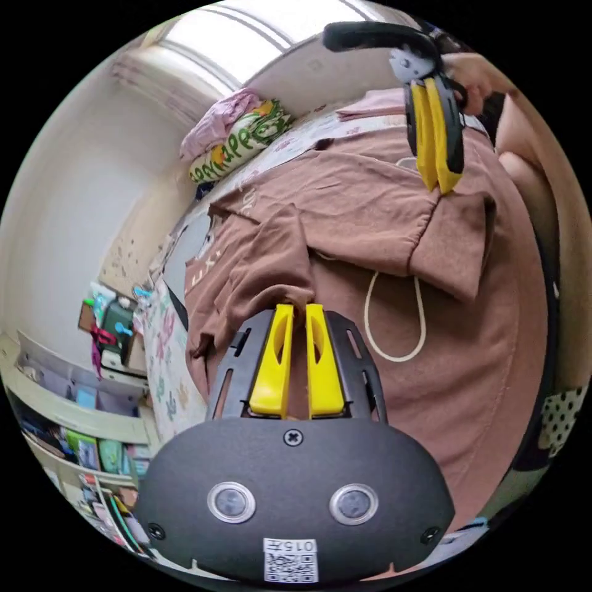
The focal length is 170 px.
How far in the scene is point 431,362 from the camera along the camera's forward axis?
0.13 m

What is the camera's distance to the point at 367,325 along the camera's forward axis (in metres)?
0.18

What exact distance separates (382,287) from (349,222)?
108 millimetres

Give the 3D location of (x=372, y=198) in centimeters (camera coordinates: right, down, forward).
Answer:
(10.9, -15.6, 22.2)

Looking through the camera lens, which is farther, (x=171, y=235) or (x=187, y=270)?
(x=171, y=235)

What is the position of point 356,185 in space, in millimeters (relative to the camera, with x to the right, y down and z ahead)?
(100, -206, 255)

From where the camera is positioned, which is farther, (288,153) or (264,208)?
(288,153)

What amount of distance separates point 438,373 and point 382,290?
4.26 inches

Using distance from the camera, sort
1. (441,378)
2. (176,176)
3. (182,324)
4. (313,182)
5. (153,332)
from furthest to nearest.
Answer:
(176,176) > (153,332) > (182,324) > (313,182) > (441,378)

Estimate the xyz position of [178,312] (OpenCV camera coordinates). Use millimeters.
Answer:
(-489, 45, 594)

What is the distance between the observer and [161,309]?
85.4 cm

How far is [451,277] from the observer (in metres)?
0.12

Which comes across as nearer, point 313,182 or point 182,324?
point 313,182

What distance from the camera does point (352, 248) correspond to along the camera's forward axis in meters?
0.20

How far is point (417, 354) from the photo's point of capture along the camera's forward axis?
0.462 feet

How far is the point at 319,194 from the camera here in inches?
11.99

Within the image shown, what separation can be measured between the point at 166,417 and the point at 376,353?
730 millimetres

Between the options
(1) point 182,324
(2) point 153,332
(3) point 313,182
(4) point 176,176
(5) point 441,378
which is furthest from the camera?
(4) point 176,176

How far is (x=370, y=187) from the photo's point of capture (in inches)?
9.19

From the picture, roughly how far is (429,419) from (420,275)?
0.14 m

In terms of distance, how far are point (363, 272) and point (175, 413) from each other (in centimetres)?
65.3

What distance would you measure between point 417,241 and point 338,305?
0.387ft

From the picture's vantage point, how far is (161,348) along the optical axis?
2.137 feet
